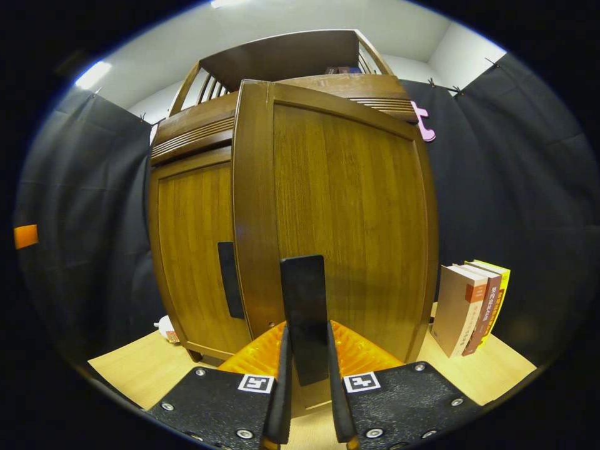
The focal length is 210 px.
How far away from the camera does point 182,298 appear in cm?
36.7

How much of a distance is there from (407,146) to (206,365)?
791 millimetres

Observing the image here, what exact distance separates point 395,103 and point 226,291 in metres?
0.48

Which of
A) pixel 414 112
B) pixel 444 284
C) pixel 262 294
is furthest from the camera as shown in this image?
pixel 444 284

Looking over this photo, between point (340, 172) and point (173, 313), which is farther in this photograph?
point (173, 313)

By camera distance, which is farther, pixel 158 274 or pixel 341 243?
pixel 158 274

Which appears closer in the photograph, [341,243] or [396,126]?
[341,243]

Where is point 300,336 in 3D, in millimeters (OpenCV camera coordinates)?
(-1, 97, 132)

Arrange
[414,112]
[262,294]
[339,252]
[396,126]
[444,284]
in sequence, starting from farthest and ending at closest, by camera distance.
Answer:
[444,284] → [414,112] → [396,126] → [339,252] → [262,294]

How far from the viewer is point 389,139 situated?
219mm

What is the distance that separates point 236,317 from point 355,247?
25.4 cm

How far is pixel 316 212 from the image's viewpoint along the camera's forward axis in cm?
17.8

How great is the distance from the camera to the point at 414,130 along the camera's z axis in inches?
10.22

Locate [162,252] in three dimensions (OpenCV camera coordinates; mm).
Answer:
(-310, 68, 367)

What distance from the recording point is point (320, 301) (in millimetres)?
143

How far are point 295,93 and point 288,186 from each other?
0.393 feet

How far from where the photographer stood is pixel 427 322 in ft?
0.92

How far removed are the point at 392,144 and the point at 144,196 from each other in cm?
114.1

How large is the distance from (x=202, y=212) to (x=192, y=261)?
0.375ft

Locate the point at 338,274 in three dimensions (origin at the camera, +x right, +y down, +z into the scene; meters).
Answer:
(0.037, 0.053, 0.183)

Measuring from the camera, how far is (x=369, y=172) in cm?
20.2

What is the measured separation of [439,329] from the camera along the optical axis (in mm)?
427

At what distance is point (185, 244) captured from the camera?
0.35 m
